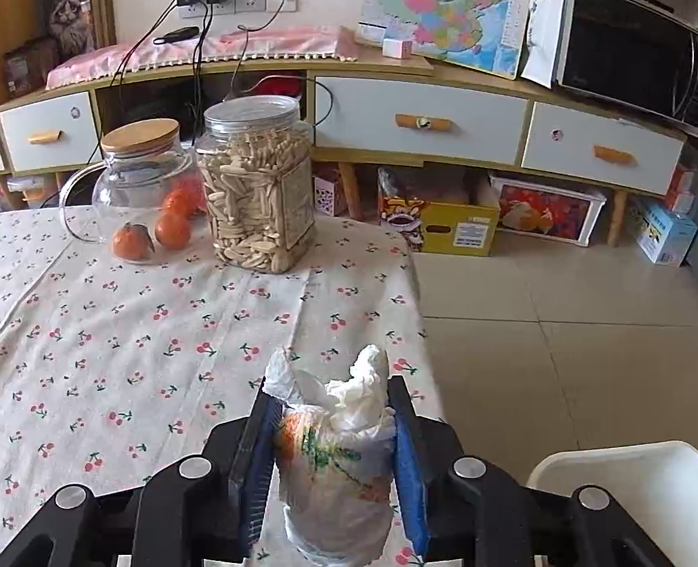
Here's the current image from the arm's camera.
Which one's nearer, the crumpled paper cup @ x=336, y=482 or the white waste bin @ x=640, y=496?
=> crumpled paper cup
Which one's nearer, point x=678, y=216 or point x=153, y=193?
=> point x=153, y=193
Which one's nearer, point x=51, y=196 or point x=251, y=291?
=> point x=251, y=291
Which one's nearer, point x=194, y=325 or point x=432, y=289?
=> point x=194, y=325
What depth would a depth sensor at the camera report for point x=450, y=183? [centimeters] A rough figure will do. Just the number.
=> 108
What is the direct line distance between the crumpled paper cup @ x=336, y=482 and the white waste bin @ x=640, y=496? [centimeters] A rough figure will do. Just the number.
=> 44
